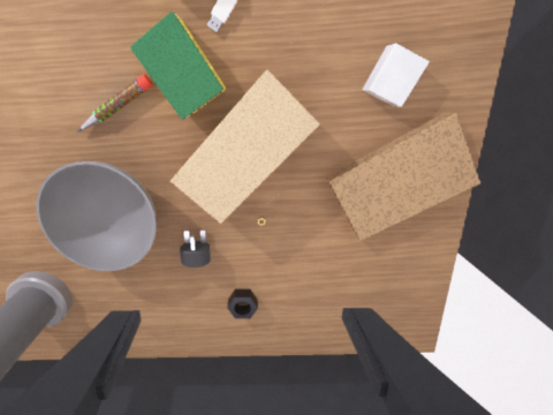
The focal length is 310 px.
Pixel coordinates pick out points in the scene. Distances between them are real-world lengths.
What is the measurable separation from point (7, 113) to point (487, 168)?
860mm

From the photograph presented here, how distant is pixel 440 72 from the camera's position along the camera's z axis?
1.191 feet

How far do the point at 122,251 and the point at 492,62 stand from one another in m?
0.487

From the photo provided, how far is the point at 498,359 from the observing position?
1797mm

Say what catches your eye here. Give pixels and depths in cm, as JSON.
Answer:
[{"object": "USB stick", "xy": [221, 14], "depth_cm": 31.4}, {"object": "bowl", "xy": [97, 216], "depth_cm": 38.8}, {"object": "box", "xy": [244, 148], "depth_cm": 32.1}, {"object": "marker", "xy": [118, 102], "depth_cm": 32.9}, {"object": "block", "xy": [395, 75], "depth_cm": 33.7}, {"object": "sponge", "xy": [177, 66], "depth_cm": 30.1}]

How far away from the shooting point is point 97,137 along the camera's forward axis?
0.355 meters

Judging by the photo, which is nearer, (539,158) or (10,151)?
(10,151)

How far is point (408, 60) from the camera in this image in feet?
1.092

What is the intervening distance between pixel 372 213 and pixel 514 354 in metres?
1.949

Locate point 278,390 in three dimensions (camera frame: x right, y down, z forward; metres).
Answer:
(0.001, 0.370, 0.628)

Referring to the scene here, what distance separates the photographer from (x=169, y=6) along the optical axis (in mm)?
313

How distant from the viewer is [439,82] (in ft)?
1.204

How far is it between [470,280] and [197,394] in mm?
1456

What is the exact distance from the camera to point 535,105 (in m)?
0.600

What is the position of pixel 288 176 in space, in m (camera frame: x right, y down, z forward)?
(0.014, -0.038, 0.394)

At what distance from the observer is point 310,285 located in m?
0.458
